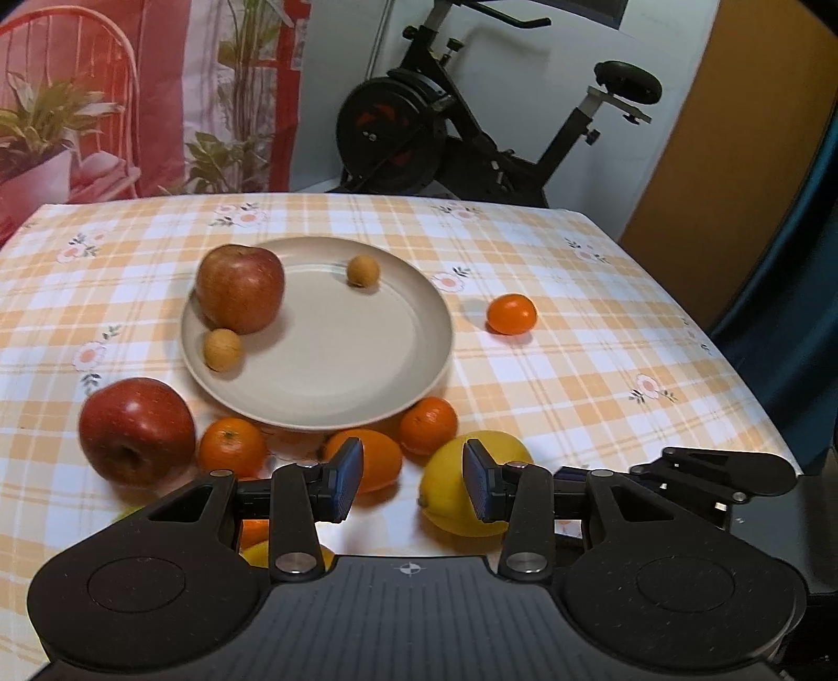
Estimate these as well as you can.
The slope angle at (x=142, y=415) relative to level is 28°.
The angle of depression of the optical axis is 43°.
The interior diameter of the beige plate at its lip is 185 millimetres.
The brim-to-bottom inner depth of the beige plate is 21 millimetres.
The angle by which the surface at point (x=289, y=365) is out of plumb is 88°.
